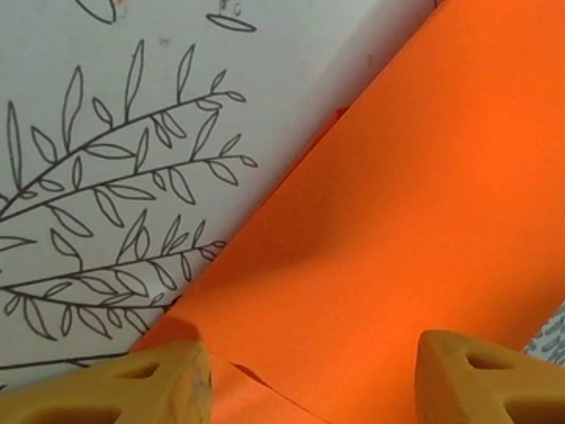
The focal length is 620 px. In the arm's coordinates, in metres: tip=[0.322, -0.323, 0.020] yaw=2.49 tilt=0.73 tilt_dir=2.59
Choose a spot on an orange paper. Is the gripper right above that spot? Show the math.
Orange paper: at (479, 174)
Spot straight below the gripper: (271, 334)
Offset right in the picture ~ 0.052 m
Offset up in the picture ~ 0.012 m
Picture right, in the arm's axes = (cos(yaw), sin(yaw)) = (cos(2.49), sin(2.49)) = (-0.795, 0.606)
Picture up, in the arm's axes = (-sin(yaw), cos(yaw)) = (-0.606, -0.795)
Move = offset right * picture right + offset up * picture up = 0.052 * (-0.795, 0.606) + 0.012 * (-0.606, -0.795) = (-0.049, 0.022) m
Goal = tip + move = (0.322, -0.323) + (-0.049, 0.022) = (0.273, -0.301) m
Distance to move = sqrt((-0.049)**2 + 0.022**2) = 0.054 m
Lined up (within 0.02 m)? 0.054 >= 0.02, so no
